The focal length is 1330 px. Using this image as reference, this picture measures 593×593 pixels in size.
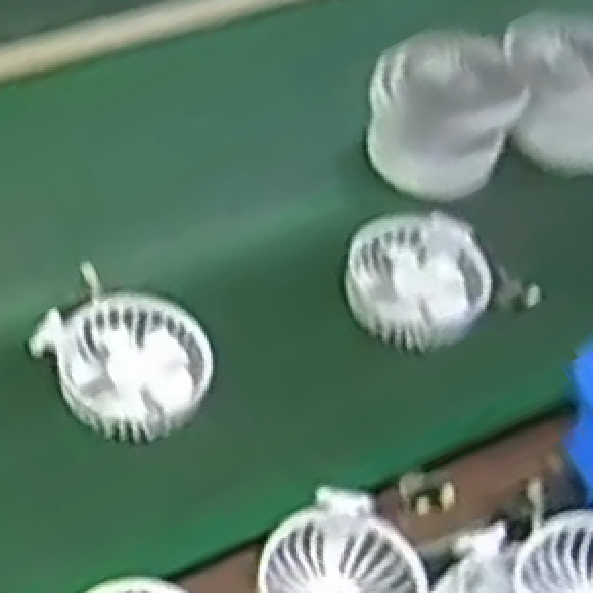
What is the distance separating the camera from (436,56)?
915 millimetres

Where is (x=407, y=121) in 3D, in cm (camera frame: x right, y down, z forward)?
(7.3, -11.5, 91.0)

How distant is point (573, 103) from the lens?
3.026 feet

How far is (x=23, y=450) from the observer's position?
0.857m

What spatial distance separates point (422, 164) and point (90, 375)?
0.283m

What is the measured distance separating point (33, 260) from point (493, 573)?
341 mm

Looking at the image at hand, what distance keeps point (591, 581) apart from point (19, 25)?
23.89 inches

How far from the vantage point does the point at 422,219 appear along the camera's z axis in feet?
2.913

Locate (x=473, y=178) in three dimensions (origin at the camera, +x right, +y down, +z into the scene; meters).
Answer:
(0.117, -0.078, 0.921)

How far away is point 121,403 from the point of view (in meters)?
0.762

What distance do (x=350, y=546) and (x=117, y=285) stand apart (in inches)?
9.02

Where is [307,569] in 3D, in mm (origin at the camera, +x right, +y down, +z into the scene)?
(6, 146, 705)

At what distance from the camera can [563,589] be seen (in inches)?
26.97

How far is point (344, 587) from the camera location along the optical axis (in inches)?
27.54

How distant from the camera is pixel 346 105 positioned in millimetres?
911

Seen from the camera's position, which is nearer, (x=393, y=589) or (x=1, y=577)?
(x=393, y=589)

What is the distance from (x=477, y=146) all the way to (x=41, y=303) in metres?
0.309

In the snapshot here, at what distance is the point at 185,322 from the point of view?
79.2cm

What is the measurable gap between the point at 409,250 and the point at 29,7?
1.229ft
